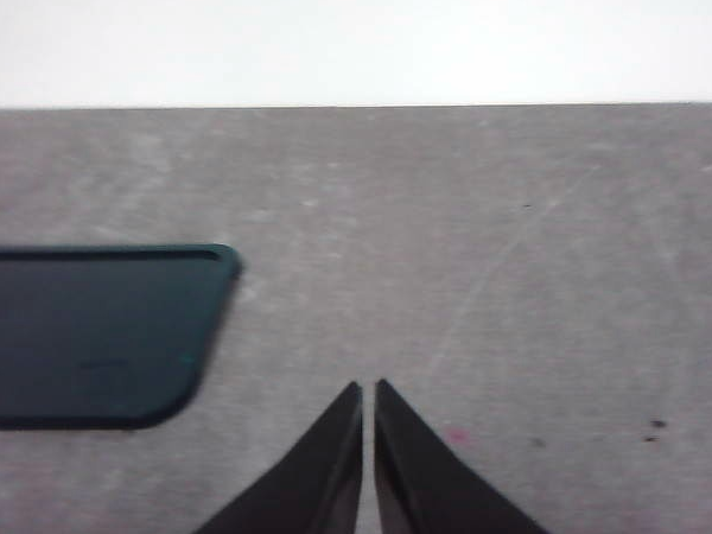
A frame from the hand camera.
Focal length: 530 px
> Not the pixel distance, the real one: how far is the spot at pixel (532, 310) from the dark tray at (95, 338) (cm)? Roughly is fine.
26 cm
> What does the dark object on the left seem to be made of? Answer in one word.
Plastic
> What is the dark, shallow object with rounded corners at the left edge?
A tray
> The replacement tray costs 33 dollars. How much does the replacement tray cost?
33 dollars
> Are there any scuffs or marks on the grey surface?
Yes, there are some
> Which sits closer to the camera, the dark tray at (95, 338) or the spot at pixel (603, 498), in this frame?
the spot at pixel (603, 498)
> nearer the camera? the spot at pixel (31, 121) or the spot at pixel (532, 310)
the spot at pixel (532, 310)
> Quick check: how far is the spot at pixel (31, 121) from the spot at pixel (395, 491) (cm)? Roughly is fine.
72 cm
